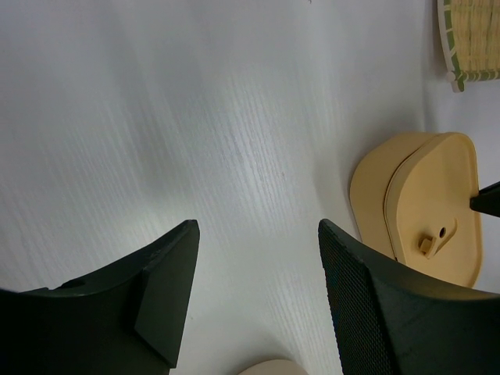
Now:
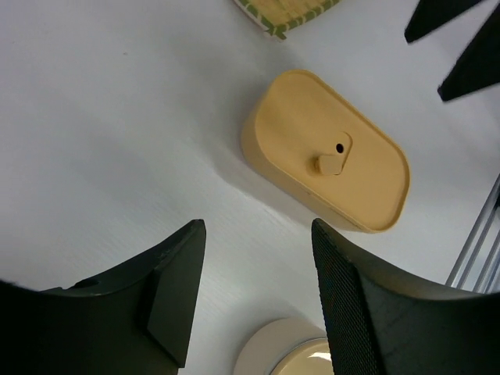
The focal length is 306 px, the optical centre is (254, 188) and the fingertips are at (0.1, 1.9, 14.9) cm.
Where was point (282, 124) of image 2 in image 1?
[426, 186]
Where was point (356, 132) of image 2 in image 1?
[463, 223]
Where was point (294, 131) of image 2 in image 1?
[426, 198]
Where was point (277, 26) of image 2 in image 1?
[463, 72]
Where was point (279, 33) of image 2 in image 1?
[460, 80]
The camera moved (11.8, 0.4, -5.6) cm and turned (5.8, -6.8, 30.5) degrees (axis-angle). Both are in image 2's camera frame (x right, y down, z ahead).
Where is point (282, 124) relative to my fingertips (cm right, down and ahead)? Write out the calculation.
Match in image 1: (426, 186)
Lens distortion: small
Corrected for the turn = (426, 186) rotated by (-5.8, 6.8, -30.5) degrees = (455, 114)
Disparity in x = 455 - 282 = 173 px
Pixels from centre = 455 - 254 = 201 px
Depth = (focal length * move right - pixels from centre * move ahead) / disparity = (306 * 11.8 - 201 * (-5.6)) / 173 = (3610.8 - (-1125.6)) / 173 = 4736.4 / 173 = 27.4 cm
Right of the camera = (x - centre x) * depth / focal length = (282 - 254) * 27.4 / 306 = 2.5 cm
Down from the camera = (y - centre y) * depth / focal length = (124 - 188) * 27.4 / 306 = -5.7 cm
From the fingertips = (right, down, depth) - fingertips = (2.5, -5.7, 27.4) - (0.1, 1.9, 14.9) = (2.4, -7.6, 12.5) cm
Is that point where the fingertips would close? no
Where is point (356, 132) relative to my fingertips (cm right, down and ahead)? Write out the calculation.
Match in image 1: (463, 223)
Lens distortion: small
Corrected for the turn = (463, 223) rotated by (-5.8, 6.8, -30.5) degrees = (515, 126)
Disparity in x = 515 - 356 = 159 px
Pixels from centre = 515 - 254 = 261 px
Depth = (focal length * move right - pixels from centre * move ahead) / disparity = (306 * 11.8 - 261 * (-5.6)) / 159 = (3610.8 - (-1461.6)) / 159 = 5072.4 / 159 = 31.9 cm
Right of the camera = (x - centre x) * depth / focal length = (356 - 254) * 31.9 / 306 = 10.6 cm
Down from the camera = (y - centre y) * depth / focal length = (132 - 188) * 31.9 / 306 = -5.8 cm
From the fingertips = (right, down, depth) - fingertips = (10.6, -5.8, 31.9) - (0.1, 1.9, 14.9) = (10.5, -7.7, 17.0) cm
Is that point where the fingertips would close? no
